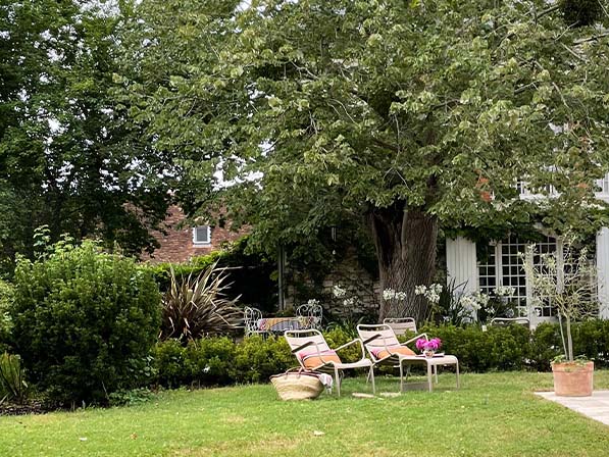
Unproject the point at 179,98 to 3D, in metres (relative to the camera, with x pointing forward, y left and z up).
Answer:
(12.81, 1.84, 1.91)

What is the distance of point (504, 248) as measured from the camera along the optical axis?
55.7ft

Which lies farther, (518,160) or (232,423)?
(518,160)

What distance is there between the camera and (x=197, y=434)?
6.28 meters

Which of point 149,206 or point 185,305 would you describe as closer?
point 185,305

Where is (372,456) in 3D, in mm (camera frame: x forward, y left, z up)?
(5353, -424, -1412)

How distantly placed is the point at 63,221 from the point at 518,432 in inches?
501

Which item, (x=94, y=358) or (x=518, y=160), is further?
(x=518, y=160)

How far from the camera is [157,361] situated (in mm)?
9943

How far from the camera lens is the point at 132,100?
46.1ft

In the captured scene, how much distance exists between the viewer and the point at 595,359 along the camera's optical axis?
10859 mm

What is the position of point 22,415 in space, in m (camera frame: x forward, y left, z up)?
(8.24, 2.63, -1.75)

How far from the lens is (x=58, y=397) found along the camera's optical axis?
8799 mm

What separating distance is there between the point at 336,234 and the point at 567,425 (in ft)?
36.5

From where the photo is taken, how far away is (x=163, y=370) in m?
10.0

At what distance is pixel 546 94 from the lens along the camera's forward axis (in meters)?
9.70

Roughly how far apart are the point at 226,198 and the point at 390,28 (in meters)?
4.11

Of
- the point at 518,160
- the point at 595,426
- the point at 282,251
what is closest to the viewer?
the point at 595,426

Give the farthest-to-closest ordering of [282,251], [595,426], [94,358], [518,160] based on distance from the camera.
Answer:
[282,251], [518,160], [94,358], [595,426]

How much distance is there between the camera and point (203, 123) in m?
12.5

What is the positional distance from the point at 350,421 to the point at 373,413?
1.54 ft

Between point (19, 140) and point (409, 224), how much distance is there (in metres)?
7.08

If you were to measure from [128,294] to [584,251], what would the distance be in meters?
5.43
